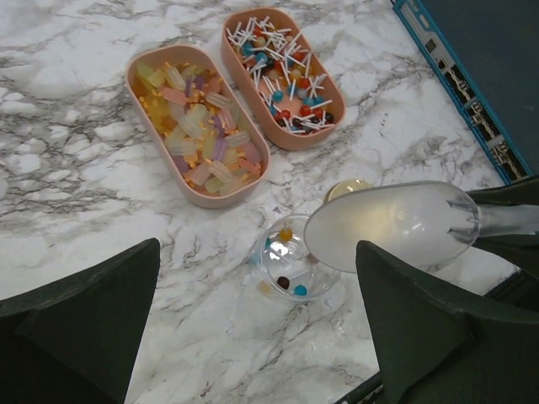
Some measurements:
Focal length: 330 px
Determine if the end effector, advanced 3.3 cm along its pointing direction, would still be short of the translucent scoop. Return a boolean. true
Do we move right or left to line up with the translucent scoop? right
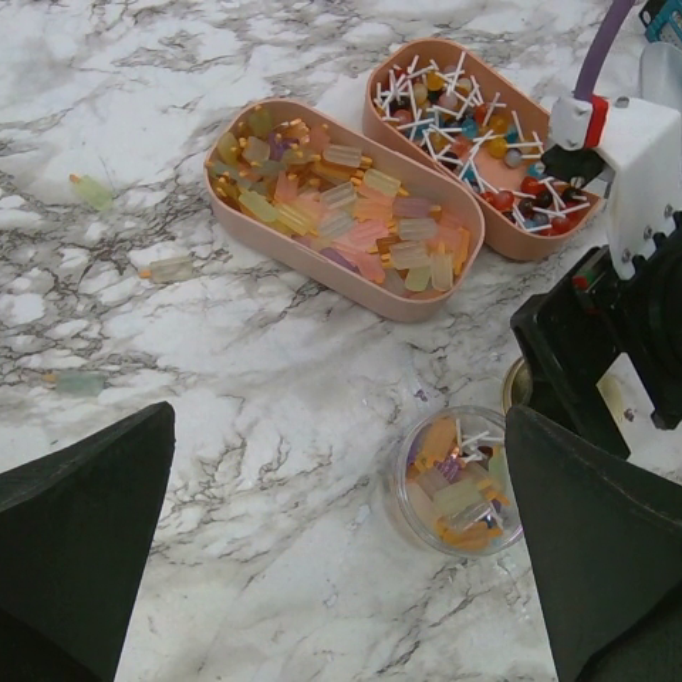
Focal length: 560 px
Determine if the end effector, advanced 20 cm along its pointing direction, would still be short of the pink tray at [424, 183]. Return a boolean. true
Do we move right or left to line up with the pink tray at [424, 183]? right
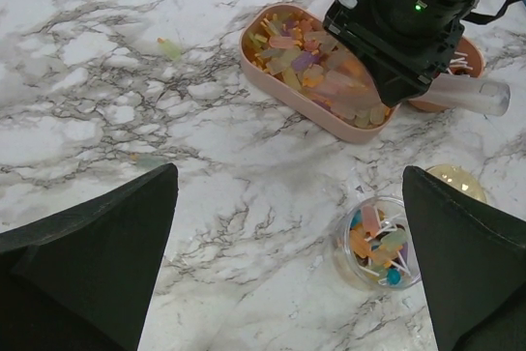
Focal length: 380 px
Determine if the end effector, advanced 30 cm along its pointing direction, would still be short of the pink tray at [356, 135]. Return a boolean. false
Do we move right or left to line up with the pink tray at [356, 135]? right
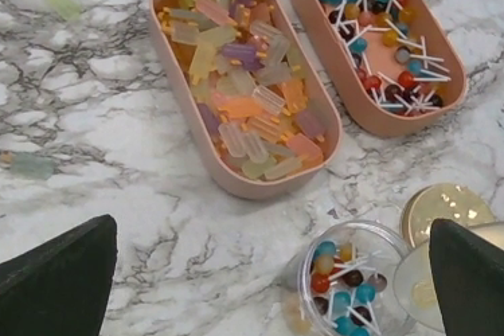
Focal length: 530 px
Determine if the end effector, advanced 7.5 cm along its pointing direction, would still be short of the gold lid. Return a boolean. true
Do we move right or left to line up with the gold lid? right
